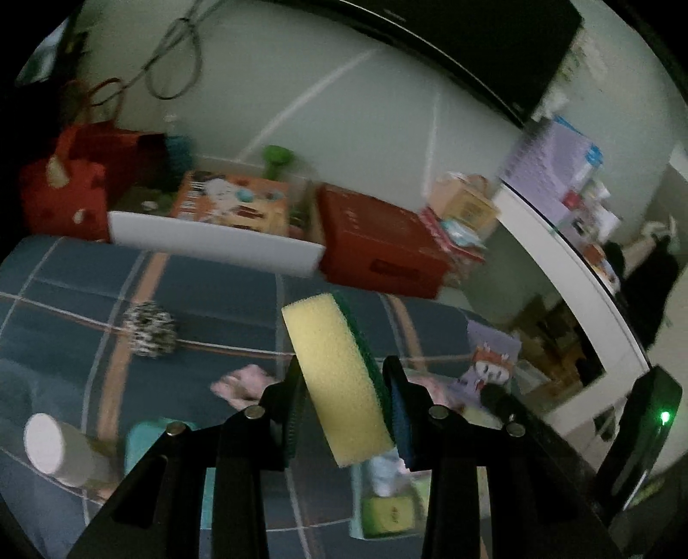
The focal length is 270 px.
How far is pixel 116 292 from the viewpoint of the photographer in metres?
0.267

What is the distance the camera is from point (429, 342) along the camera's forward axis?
0.471 m

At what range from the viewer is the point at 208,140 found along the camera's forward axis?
51.9 cm

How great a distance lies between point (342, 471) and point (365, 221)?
20.32 inches

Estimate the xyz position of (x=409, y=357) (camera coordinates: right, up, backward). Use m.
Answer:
(0.112, -0.102, -0.424)

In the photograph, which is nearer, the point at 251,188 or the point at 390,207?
the point at 251,188

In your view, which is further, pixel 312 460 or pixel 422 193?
pixel 422 193

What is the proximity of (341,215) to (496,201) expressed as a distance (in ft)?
1.883

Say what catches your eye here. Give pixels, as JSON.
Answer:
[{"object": "blue plaid cloth", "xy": [65, 301]}]

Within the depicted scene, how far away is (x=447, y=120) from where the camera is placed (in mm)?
587

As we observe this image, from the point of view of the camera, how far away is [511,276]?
3.986ft

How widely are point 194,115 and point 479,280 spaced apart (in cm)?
130.2

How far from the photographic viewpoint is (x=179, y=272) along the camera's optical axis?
1.126 ft

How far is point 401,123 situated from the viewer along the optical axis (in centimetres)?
59.0

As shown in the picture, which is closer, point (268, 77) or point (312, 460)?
point (312, 460)

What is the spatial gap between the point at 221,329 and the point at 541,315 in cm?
184.6

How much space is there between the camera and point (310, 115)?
541 mm

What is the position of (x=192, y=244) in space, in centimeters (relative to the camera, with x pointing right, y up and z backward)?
(-25.1, 8.6, -38.9)
